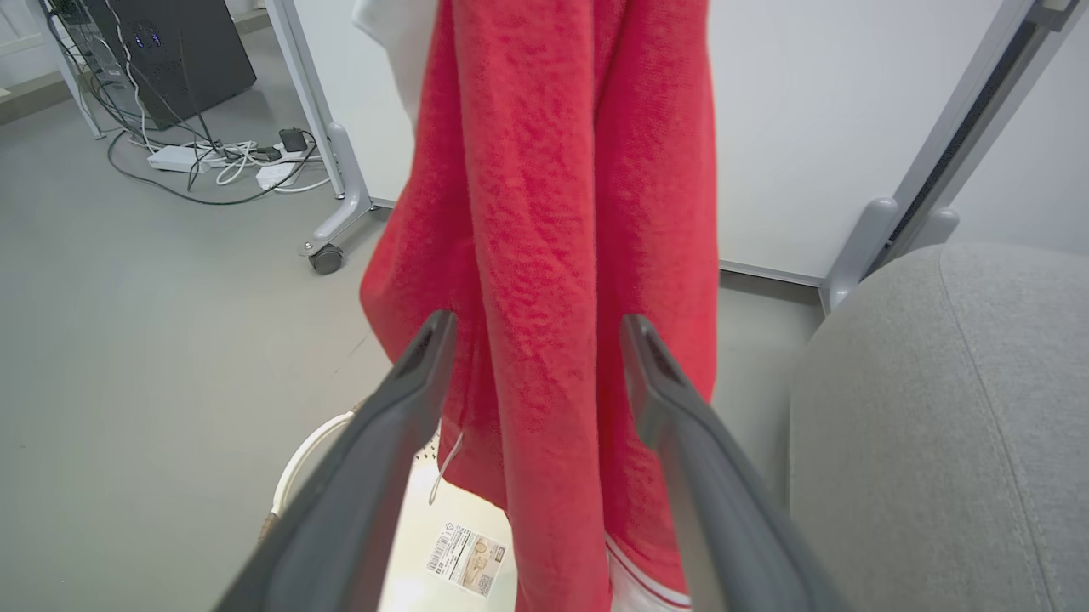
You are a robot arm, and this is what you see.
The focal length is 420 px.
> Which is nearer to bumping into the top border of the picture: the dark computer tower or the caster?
the dark computer tower
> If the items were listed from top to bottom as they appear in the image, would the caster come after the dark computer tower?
yes
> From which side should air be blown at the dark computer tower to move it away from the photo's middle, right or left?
right
